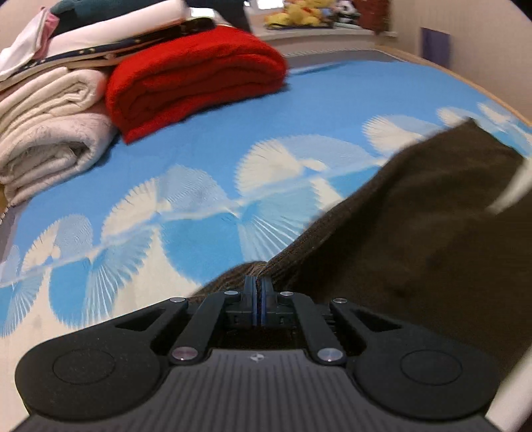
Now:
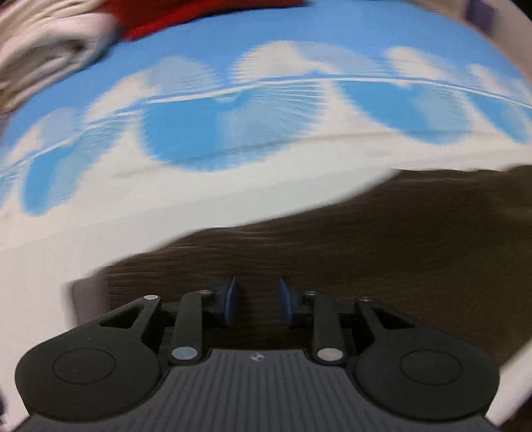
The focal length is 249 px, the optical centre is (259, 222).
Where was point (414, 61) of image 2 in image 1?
[392, 131]
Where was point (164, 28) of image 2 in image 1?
[159, 129]
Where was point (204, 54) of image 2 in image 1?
[206, 162]
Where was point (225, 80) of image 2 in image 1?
[232, 192]
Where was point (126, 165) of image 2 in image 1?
[160, 284]
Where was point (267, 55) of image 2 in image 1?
[264, 159]
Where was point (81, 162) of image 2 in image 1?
[112, 278]
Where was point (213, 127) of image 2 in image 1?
[234, 244]
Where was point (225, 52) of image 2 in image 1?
[226, 159]
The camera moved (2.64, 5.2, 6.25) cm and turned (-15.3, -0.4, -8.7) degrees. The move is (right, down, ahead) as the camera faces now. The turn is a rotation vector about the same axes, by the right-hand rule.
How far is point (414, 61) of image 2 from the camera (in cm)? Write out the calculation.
In image 1: (392, 131)
Lens distortion: too large to triangulate
Depth by eye ≈ 36.3 cm
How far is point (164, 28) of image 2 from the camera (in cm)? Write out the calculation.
In image 1: (159, 129)
Lens distortion: too large to triangulate
Depth by eye ≈ 46.1 cm
